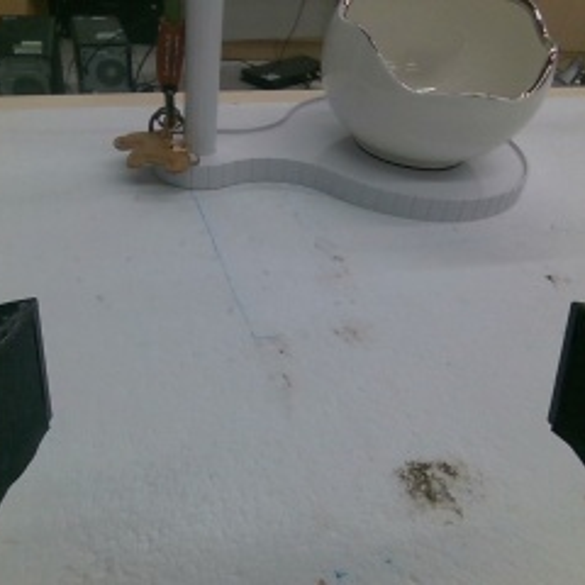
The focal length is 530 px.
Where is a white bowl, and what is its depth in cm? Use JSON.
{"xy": [437, 67], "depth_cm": 37.0}
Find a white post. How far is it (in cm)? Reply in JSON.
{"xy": [208, 84], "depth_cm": 30.1}
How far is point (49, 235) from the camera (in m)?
0.273
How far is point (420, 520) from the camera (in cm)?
17.2
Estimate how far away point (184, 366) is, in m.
0.214
